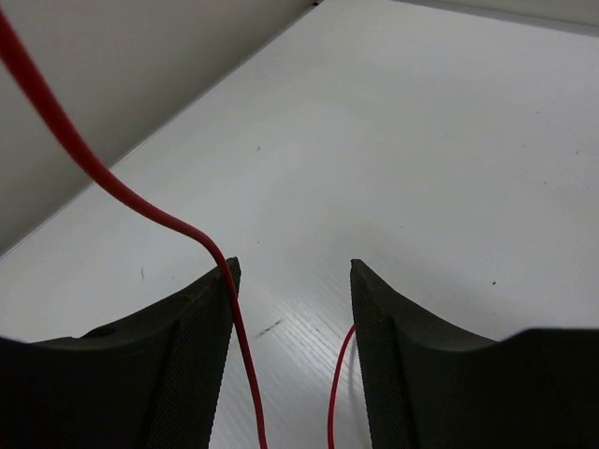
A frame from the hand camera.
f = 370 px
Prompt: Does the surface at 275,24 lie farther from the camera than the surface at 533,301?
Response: Yes

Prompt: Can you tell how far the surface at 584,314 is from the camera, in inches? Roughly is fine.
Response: About 9 inches

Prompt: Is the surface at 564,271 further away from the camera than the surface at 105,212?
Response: No

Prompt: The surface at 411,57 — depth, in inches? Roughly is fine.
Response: About 16 inches

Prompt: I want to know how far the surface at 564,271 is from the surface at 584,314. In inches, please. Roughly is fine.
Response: About 1 inch

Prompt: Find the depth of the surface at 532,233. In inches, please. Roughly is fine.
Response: About 10 inches

